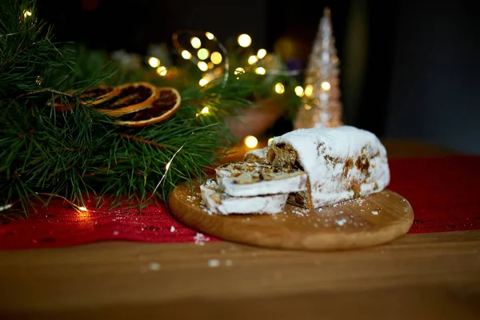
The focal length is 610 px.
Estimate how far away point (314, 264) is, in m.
0.557
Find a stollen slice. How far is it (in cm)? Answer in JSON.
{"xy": [258, 179], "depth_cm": 61.3}
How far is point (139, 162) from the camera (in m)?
0.686
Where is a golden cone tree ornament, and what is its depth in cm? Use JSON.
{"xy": [322, 82], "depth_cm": 99.4}
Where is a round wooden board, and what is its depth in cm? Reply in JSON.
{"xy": [301, 222], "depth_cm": 60.8}
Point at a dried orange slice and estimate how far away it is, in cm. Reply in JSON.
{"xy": [155, 109], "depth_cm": 71.6}
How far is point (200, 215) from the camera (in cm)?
61.3
